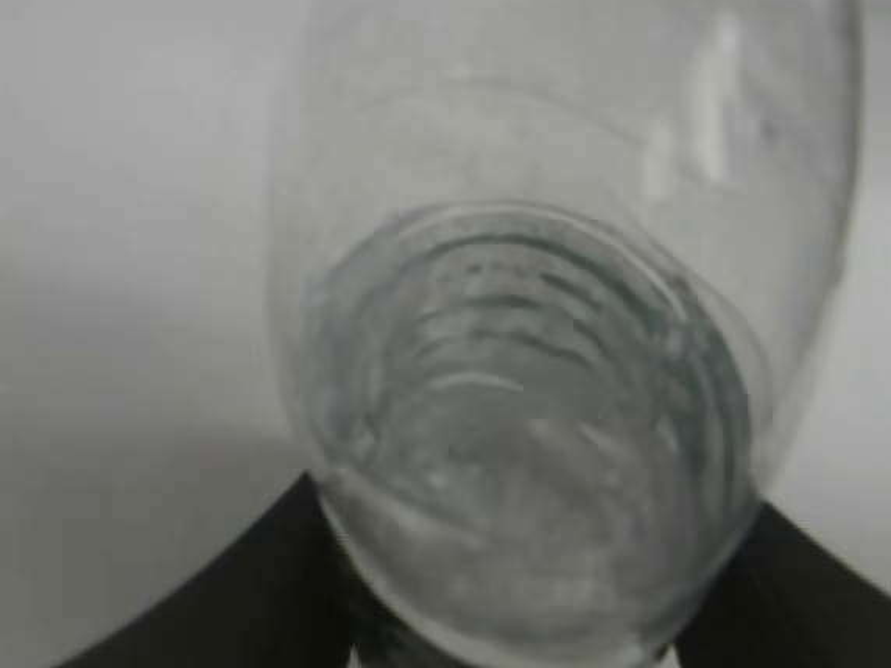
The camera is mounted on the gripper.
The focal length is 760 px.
how much do we shift the wrist sideways to center the fingers on the bottle at (544,309)
0.9 centimeters to the right
How far must the end effector move forward until its tips are level with the bottle at (544,309)?
Approximately 8.7 centimeters
